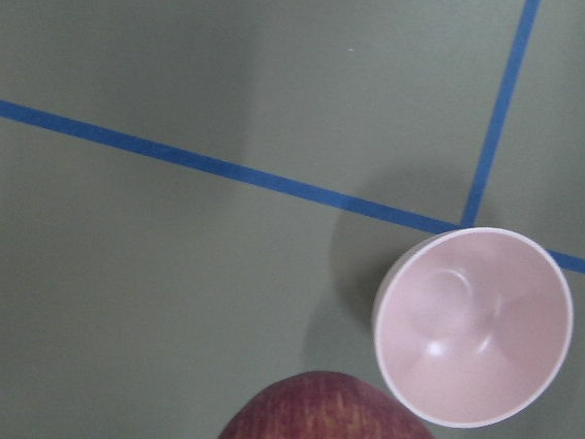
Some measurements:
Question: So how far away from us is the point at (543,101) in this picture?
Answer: 33.3 centimetres

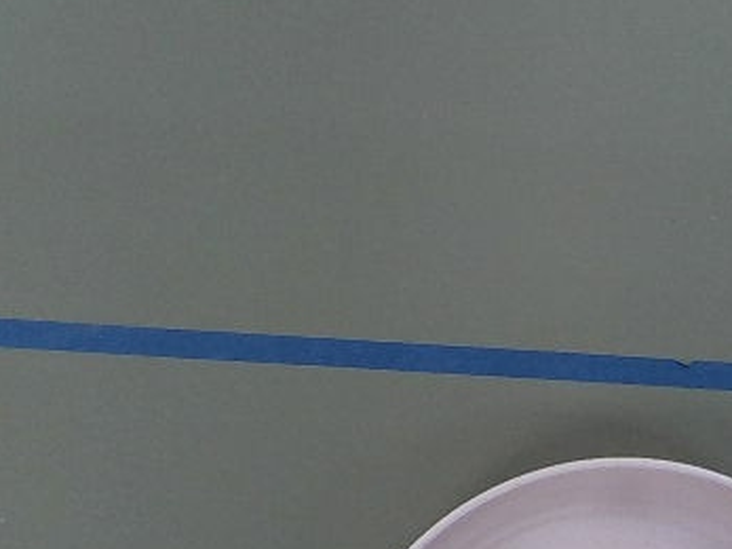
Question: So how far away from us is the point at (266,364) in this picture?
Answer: 35.2 centimetres

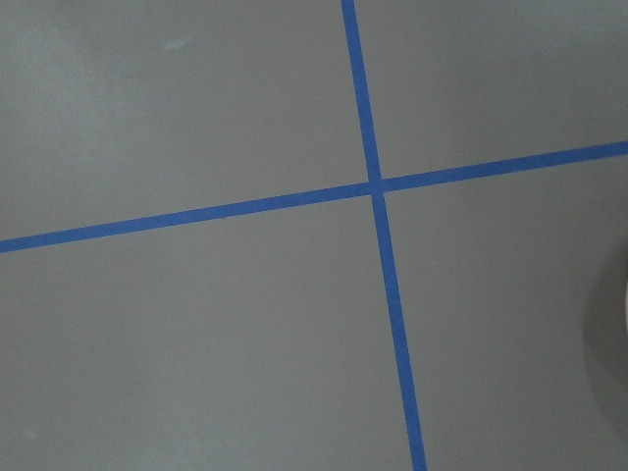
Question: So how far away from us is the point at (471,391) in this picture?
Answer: 33.6 centimetres

